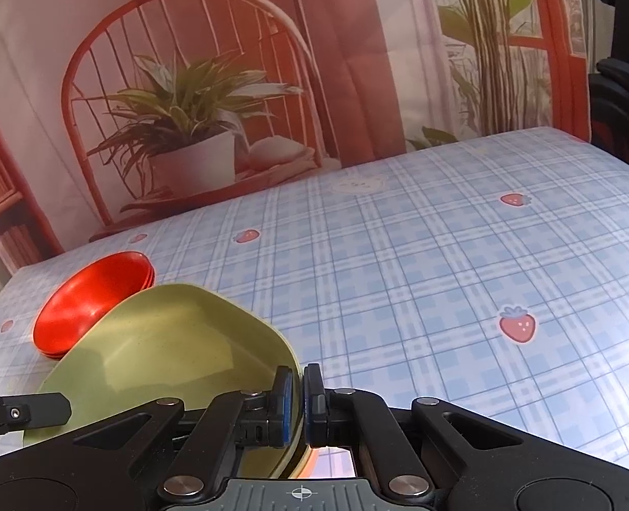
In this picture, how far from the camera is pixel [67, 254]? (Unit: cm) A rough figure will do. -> 53
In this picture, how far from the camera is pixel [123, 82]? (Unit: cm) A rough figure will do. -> 49
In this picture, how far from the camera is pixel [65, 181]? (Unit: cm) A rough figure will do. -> 57
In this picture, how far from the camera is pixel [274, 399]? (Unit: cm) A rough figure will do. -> 10
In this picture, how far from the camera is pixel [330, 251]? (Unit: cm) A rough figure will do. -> 34
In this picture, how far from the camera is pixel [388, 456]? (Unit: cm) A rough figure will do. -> 6
